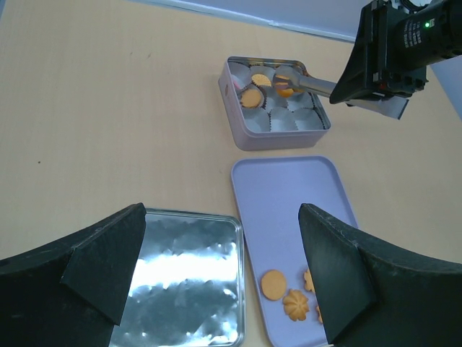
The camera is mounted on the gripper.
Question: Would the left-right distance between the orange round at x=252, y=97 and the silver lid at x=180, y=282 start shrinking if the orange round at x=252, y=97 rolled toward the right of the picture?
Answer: no

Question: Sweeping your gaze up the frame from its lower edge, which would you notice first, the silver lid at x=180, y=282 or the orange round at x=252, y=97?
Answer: the silver lid

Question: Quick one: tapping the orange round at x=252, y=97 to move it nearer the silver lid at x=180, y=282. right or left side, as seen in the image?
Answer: right

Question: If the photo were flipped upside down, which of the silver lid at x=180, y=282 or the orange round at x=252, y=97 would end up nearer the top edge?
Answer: the silver lid

